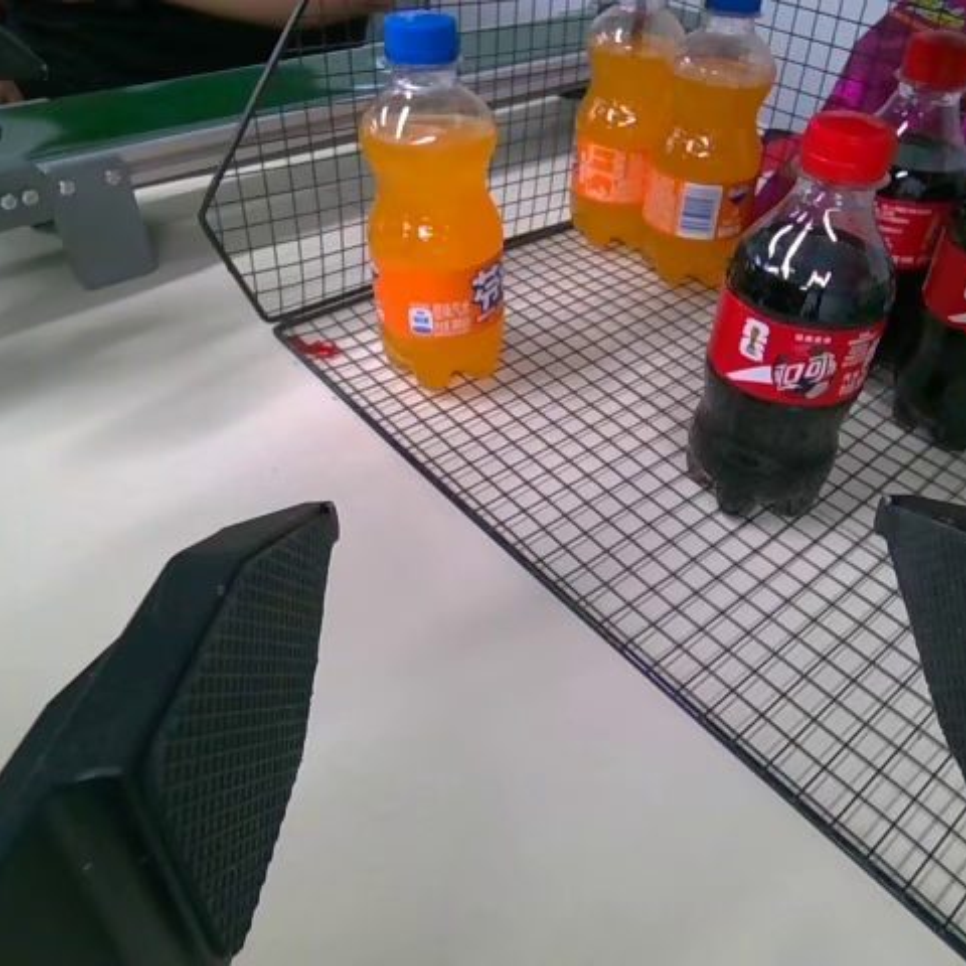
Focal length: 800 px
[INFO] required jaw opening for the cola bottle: 2.4 inches.
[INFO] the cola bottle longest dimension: 6.1 inches.
